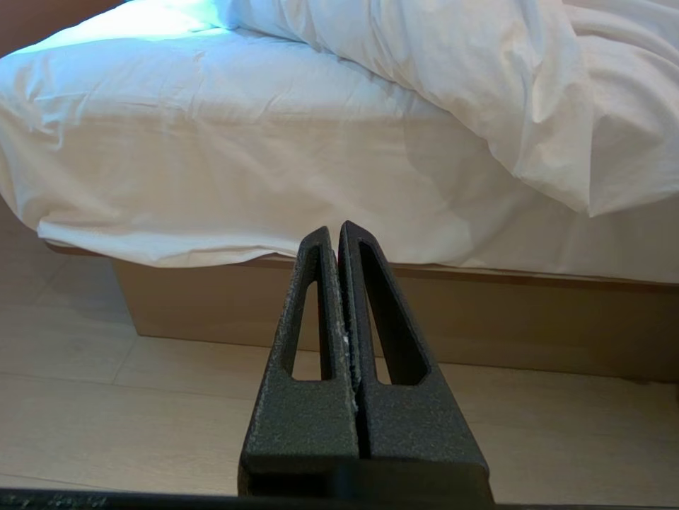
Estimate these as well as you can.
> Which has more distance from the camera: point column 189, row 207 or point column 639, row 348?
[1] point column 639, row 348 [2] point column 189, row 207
1
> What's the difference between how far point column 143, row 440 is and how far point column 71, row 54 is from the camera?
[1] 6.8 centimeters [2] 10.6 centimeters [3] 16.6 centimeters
2
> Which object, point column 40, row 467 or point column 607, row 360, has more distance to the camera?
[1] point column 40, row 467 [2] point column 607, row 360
2
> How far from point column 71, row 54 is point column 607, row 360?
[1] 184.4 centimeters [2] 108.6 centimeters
2
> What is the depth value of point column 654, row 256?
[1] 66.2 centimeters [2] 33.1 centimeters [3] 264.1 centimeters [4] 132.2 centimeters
1
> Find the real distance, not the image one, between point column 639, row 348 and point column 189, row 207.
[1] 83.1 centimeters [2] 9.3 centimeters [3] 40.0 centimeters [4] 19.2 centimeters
1
